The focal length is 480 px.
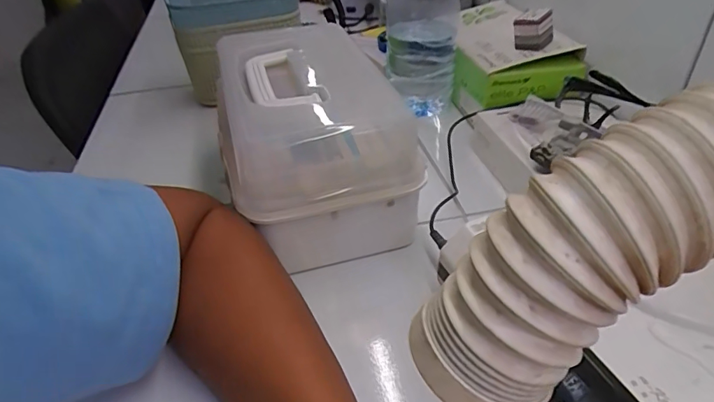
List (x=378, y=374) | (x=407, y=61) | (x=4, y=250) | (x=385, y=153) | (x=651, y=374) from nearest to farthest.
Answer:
1. (x=4, y=250)
2. (x=651, y=374)
3. (x=378, y=374)
4. (x=385, y=153)
5. (x=407, y=61)

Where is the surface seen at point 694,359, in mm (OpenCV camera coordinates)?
(177, 83, 253)

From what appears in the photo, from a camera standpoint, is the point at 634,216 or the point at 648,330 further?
the point at 648,330

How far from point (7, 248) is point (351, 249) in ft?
0.825

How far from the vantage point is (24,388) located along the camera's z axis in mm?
216

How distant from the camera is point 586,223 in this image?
15.7cm

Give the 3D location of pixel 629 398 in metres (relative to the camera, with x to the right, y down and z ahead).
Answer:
(0.134, 0.097, 0.236)

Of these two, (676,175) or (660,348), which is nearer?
(676,175)

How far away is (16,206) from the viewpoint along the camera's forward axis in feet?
0.708

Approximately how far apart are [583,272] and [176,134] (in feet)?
2.322

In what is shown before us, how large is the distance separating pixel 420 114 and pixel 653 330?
418 mm

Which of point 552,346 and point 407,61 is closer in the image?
point 552,346

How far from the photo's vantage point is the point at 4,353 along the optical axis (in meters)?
0.201

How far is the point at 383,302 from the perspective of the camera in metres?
0.457

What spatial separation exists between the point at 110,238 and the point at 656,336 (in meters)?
0.304

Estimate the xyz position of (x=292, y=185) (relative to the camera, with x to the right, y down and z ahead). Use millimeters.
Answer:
(-48, -12, 363)

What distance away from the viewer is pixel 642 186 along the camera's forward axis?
15.2cm

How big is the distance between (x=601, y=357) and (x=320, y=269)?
229mm

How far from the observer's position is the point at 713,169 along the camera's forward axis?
0.152 meters

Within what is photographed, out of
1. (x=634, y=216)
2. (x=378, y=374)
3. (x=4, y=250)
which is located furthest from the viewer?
(x=378, y=374)

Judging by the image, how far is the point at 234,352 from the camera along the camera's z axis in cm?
28.4

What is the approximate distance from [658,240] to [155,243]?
0.854 feet

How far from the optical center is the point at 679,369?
0.815 ft
